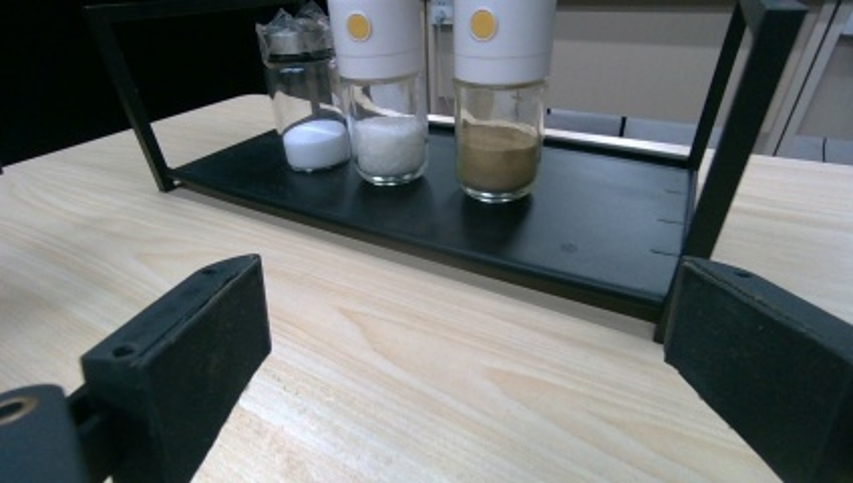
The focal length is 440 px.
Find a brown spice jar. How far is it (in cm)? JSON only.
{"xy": [495, 149], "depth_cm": 27.7}
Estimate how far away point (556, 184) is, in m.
0.327
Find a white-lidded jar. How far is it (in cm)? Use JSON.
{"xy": [377, 31], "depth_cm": 26.9}
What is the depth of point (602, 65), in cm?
146.6
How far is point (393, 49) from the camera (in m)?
0.277
